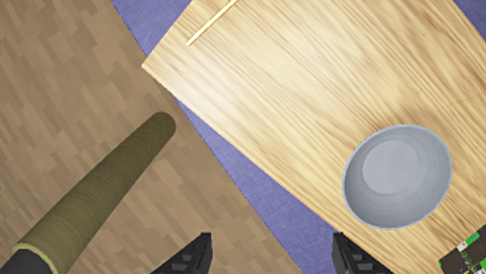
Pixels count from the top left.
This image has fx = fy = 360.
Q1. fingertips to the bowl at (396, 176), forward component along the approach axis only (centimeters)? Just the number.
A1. 20.8

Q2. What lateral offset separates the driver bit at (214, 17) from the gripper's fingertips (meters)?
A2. left: 0.055

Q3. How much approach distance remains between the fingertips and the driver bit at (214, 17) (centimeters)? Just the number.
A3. 19.0

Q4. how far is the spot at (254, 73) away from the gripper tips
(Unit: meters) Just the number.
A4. 0.216

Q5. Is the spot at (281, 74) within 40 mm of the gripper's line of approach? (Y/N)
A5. N

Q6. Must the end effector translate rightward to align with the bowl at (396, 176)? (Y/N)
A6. Y

